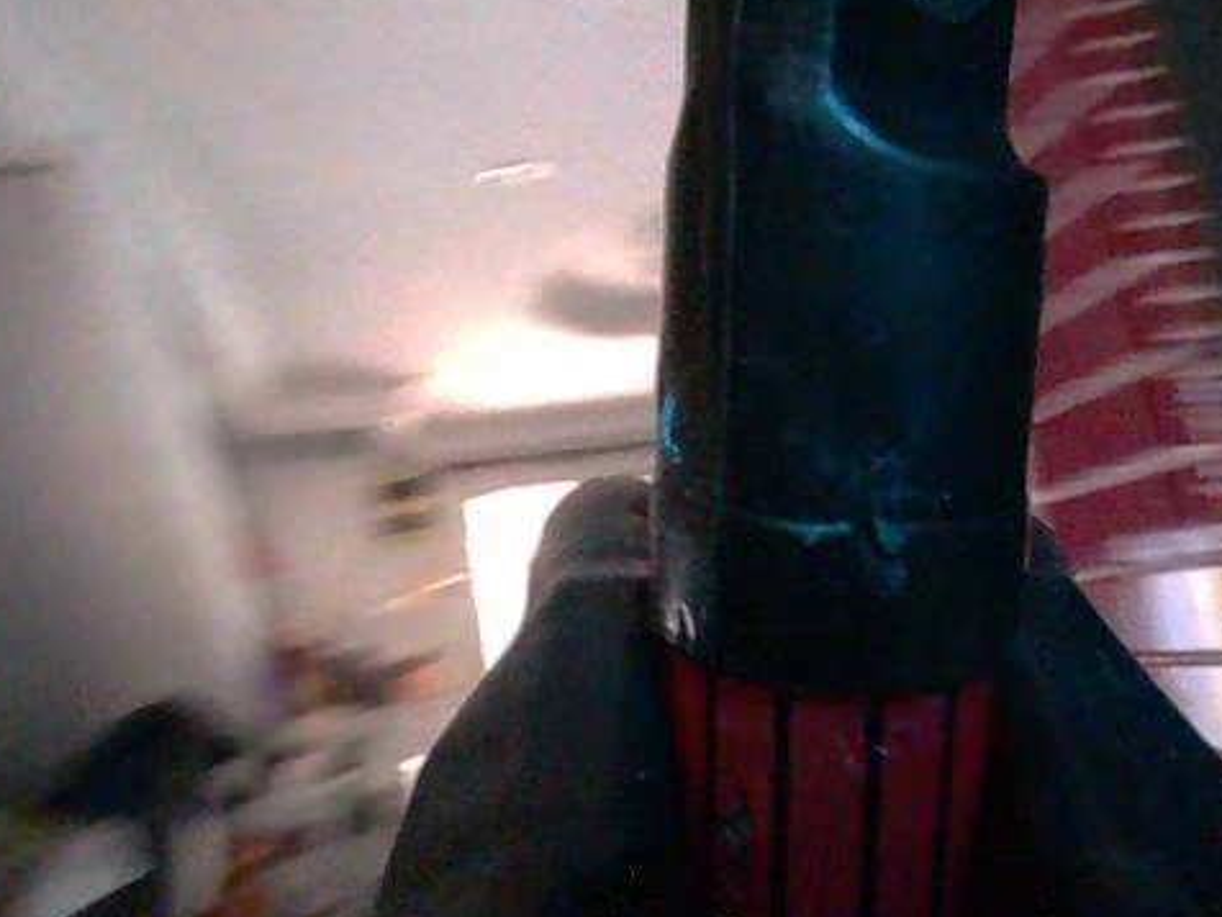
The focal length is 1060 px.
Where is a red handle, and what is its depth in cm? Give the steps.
Location: (827, 807)
Edges: (699, 873), (969, 873)
Size in the image = 969 - 699 = 270 px
Real size ~ 1.6 cm
Depth = focal length * real size / size in the image = 1060 * 1.6 / 270 = 6.3 cm
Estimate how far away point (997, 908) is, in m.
0.06
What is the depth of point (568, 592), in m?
0.07
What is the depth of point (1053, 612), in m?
0.07
